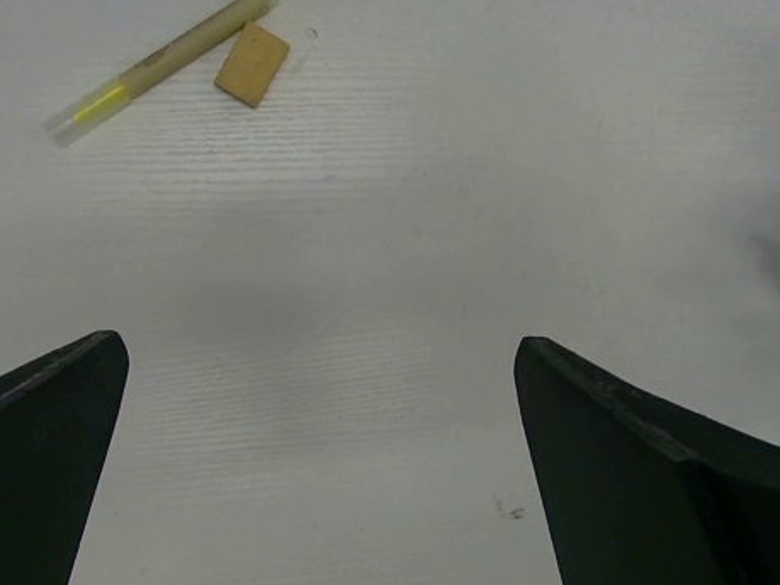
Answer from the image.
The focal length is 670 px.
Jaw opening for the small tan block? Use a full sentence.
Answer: The real-world width of the small tan block is close to 2.3 centimeters.
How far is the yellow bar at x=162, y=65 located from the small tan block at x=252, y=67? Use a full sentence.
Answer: The segment joining the yellow bar and the small tan block has a length of 4.0 centimeters.
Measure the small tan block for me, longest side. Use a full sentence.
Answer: The longest visible dimension of the small tan block is 3.4 centimeters.
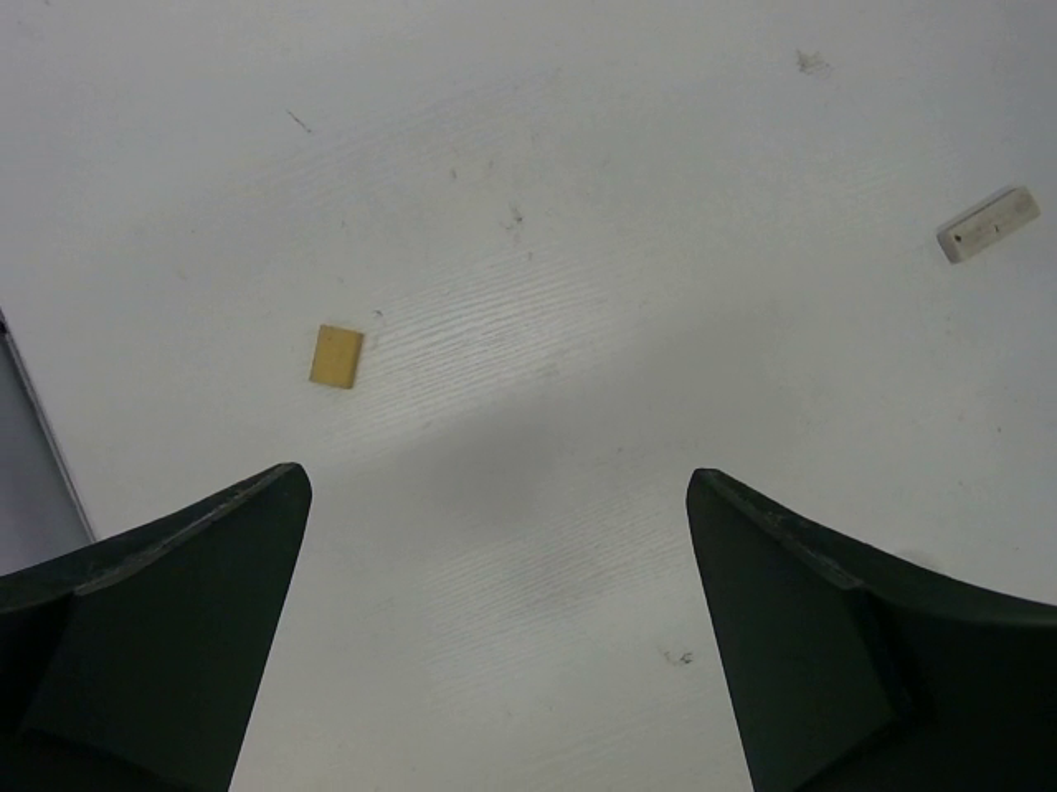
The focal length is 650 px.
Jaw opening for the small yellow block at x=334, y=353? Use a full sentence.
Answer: The real-world width of the small yellow block at x=334, y=353 is close to 2.4 centimeters.
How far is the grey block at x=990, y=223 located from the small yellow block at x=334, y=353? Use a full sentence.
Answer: The segment joining the grey block at x=990, y=223 and the small yellow block at x=334, y=353 has a length of 38.7 centimeters.
